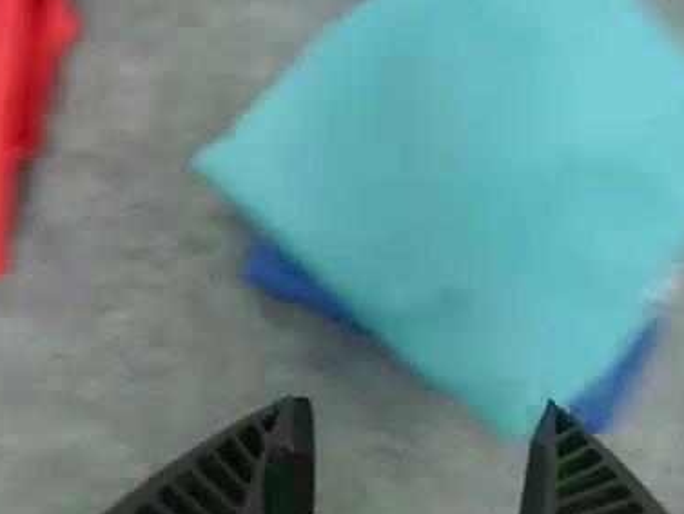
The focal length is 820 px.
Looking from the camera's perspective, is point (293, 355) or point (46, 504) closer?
point (46, 504)

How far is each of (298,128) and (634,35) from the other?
0.422 ft

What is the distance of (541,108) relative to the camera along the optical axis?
28.1cm

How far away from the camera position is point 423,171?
0.884ft

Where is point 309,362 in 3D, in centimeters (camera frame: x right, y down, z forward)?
(-1.2, 3.9, 30.3)

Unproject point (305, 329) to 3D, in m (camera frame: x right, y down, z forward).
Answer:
(-0.014, 0.027, 0.305)

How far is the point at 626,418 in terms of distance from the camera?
0.332m

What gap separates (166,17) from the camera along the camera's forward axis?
31.8 cm

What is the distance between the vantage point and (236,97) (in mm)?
319

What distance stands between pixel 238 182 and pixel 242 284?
4.6 centimetres

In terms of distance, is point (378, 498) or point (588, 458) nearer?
point (588, 458)

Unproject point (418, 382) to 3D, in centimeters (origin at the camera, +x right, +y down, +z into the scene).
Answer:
(2.9, 4.8, 31.2)

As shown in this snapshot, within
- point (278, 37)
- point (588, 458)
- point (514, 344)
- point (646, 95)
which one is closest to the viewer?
point (588, 458)

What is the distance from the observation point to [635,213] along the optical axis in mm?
279

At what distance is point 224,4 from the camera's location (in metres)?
0.326

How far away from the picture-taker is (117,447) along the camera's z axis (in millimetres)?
279

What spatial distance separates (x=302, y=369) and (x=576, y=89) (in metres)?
0.140

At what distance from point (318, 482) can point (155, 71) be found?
0.164m

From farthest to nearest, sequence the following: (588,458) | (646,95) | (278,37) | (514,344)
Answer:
(278,37) → (646,95) → (514,344) → (588,458)

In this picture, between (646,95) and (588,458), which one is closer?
(588,458)

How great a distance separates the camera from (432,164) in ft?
0.887

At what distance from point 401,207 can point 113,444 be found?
126mm

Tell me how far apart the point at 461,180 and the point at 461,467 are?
113 millimetres
